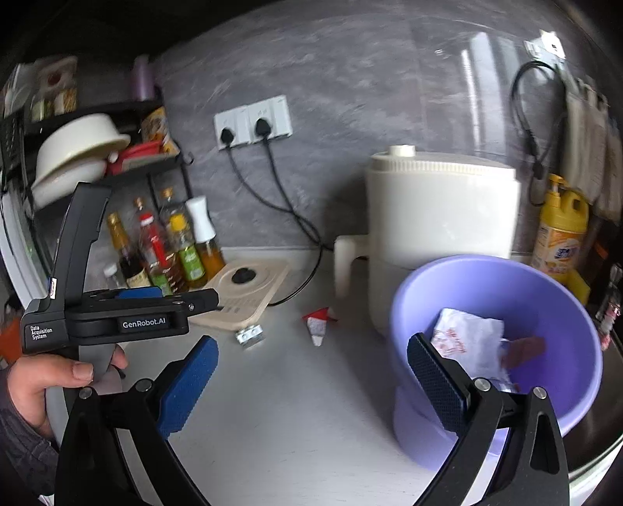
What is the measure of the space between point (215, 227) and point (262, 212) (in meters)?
0.153

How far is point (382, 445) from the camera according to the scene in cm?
20.1

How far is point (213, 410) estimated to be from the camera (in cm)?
26.2

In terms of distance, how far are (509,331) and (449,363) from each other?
208 millimetres

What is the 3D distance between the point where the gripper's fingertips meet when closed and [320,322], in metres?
0.244

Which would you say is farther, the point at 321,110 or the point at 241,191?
the point at 241,191

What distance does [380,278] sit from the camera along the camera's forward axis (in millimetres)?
300

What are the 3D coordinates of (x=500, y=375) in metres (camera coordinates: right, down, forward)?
(0.165, 0.095, 0.144)

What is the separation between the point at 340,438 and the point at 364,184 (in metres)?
0.424

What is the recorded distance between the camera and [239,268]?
1.815 feet

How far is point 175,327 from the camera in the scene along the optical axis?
129 mm

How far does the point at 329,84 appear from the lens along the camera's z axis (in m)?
0.353

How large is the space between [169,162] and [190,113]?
0.133 meters

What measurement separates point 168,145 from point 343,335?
0.581 meters

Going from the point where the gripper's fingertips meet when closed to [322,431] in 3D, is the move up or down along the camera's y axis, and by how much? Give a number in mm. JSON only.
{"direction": "down", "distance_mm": 154}

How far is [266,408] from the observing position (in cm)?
26.5

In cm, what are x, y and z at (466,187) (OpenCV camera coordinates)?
(15.3, -7.8, 19.1)

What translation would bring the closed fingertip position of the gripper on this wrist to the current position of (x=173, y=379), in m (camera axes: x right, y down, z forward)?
(-0.052, 0.005, -0.058)

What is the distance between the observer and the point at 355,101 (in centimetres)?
36.1

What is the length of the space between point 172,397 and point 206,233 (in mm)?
513

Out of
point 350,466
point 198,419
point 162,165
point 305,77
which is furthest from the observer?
point 162,165

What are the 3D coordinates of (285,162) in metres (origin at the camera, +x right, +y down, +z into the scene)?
(-0.053, -0.215, 0.457)

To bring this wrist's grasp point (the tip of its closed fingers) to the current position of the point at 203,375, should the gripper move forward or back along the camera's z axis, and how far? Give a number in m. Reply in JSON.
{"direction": "back", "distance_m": 0.036}

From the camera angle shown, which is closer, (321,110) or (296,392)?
(296,392)

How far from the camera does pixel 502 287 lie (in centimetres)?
19.4

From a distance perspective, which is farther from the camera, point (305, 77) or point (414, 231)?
point (305, 77)

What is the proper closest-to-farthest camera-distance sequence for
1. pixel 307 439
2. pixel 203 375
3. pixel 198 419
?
1. pixel 203 375
2. pixel 307 439
3. pixel 198 419
